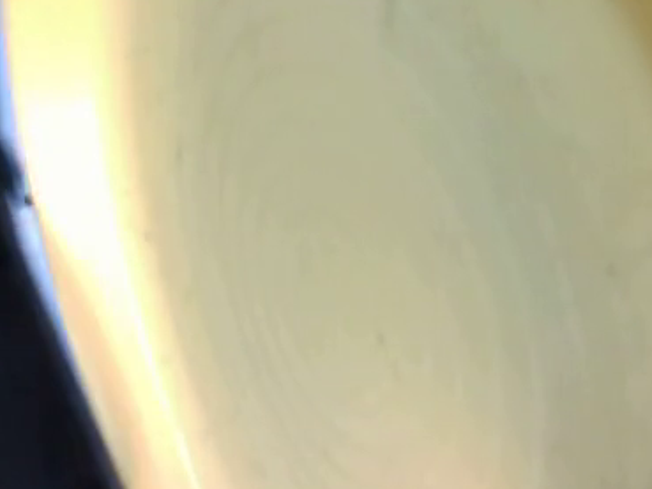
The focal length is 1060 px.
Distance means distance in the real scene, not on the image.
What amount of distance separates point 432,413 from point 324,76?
6.0cm

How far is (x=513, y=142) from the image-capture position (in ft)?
0.469

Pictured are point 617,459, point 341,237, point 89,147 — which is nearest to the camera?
point 617,459

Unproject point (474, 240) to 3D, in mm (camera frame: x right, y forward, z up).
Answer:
(22, 159, 0)

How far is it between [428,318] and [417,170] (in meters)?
0.026

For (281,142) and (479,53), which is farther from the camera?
(281,142)

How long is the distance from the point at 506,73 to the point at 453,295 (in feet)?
0.136

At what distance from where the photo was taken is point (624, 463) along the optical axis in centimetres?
13.9

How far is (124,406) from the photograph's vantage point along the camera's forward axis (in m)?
0.265

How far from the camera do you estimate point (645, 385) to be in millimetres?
131

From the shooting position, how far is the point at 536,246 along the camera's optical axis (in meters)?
0.146

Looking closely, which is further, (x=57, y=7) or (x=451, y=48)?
(x=57, y=7)

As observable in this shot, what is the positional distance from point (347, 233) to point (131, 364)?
96 mm

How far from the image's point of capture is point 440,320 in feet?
0.566

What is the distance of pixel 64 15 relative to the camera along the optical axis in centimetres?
23.1

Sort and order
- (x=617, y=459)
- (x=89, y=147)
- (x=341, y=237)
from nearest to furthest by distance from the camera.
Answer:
(x=617, y=459), (x=341, y=237), (x=89, y=147)

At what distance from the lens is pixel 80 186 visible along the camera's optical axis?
9.84 inches

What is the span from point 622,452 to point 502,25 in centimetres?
5.7

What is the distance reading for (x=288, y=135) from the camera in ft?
0.639

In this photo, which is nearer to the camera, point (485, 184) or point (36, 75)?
point (485, 184)

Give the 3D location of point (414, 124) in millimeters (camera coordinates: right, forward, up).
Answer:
(13, 163, 18)

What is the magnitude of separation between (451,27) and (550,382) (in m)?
0.051

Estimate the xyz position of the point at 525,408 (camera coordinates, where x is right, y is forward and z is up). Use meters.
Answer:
(0.030, 0.159, -0.025)
